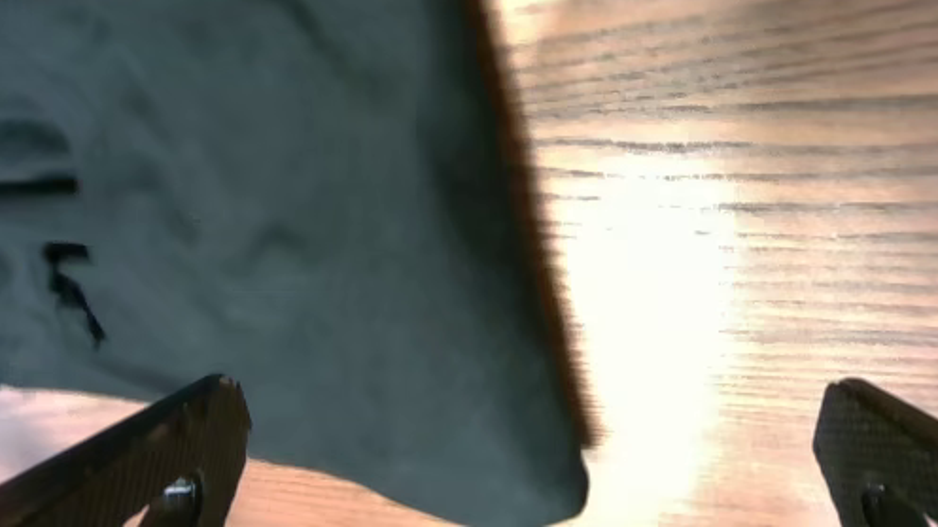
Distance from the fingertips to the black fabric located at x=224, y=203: 0.129 metres.
